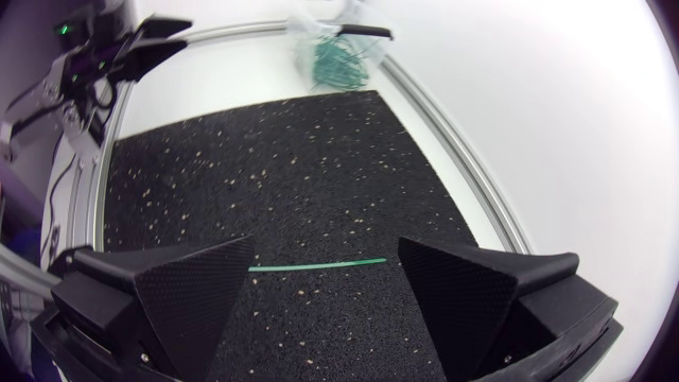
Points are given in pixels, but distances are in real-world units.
The estimated distance from point column 146, row 38 to point column 124, row 198 is 26 centimetres.
Looking at point column 348, row 252 and point column 485, row 138, the one further back is point column 485, row 138.
The nearer to the camera, of point column 282, row 103 and point column 146, row 38, is point column 146, row 38.
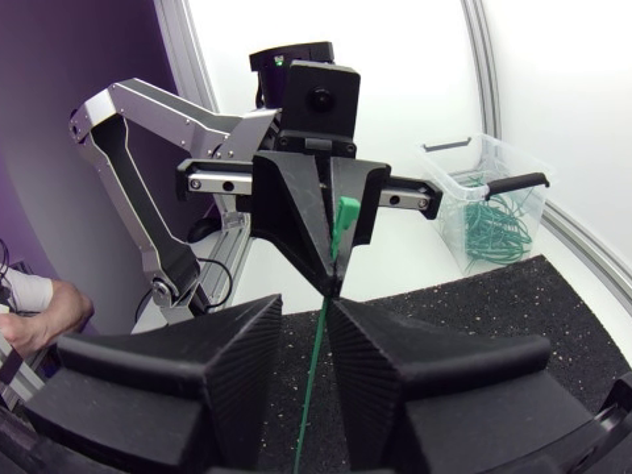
The estimated distance from point column 511, row 40 to point column 258, row 29 is 60 centimetres.
Looking at point column 258, row 29 and point column 249, row 165, the one further back is point column 258, row 29.
The nearer to the camera, of point column 511, row 40 and point column 345, row 227, is point column 345, row 227.
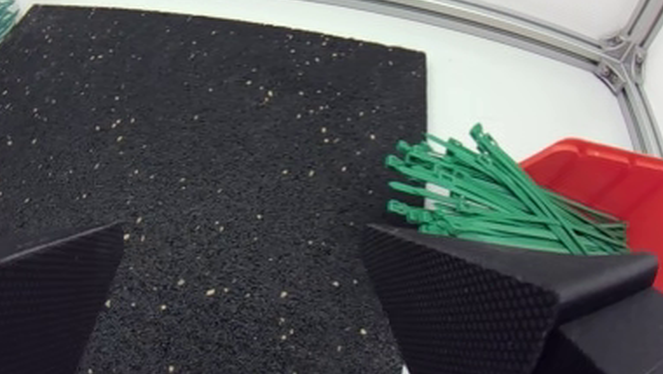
The estimated distance from point column 88, row 364 to point column 505, row 95 is 54 centimetres.
Looking at point column 60, row 116 and point column 290, row 14, the one further back is point column 290, row 14.
The nearer to the camera, of point column 527, row 373 and point column 505, row 95, is point column 527, row 373.
